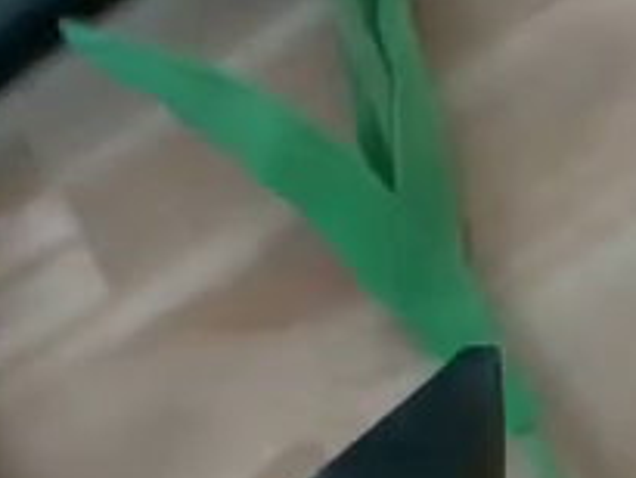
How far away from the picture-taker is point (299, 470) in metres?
0.196

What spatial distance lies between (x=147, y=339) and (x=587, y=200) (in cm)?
9.1

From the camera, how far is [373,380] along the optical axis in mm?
192

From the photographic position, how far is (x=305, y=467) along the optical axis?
0.641 ft

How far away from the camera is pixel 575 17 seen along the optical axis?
0.185 meters

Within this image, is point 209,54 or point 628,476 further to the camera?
point 209,54

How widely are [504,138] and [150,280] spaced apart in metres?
0.076

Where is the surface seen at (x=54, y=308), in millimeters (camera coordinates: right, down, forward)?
(-52, 14, 218)

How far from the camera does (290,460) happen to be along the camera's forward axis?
19.7 cm

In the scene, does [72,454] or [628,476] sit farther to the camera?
[72,454]

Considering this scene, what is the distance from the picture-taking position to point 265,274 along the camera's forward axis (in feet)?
0.664

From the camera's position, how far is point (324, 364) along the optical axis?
196 mm

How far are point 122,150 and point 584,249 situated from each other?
9.7 cm

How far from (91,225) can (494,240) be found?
8.4 centimetres

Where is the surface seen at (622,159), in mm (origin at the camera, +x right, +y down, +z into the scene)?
(56, -15, 179)

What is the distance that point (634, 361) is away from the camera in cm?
17.5

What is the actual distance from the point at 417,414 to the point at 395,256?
10.1 centimetres

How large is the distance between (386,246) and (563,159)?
3.7cm

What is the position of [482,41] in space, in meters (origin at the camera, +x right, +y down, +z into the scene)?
(0.032, -0.038, 0.191)

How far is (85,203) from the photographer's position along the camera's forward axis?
0.714 feet
